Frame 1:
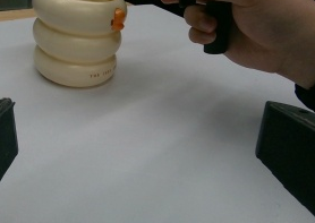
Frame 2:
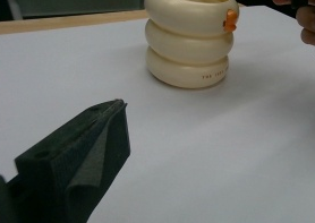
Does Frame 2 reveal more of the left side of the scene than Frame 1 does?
Yes
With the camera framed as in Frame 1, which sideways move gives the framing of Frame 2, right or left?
Left
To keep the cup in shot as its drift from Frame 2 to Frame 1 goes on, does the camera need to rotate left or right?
Left
